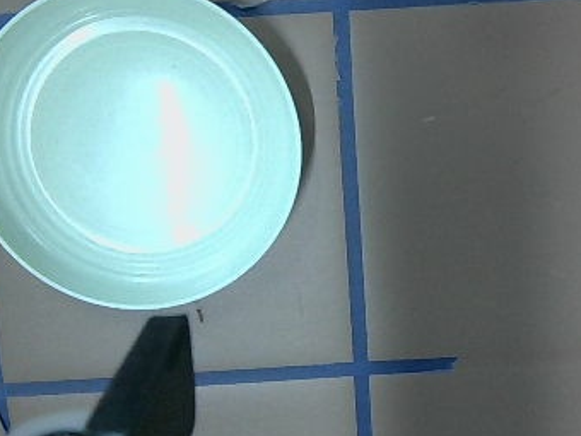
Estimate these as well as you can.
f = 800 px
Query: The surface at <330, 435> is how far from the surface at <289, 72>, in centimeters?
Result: 24.3 centimeters.
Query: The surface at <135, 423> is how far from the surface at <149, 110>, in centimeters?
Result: 38.8 centimeters.
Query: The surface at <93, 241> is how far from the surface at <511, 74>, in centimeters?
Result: 27.8 centimeters.
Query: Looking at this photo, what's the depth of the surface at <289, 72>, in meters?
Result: 0.480 meters.
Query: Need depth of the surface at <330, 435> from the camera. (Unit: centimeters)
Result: 54.8 centimeters.
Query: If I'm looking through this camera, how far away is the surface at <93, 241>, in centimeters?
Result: 51.4 centimeters.
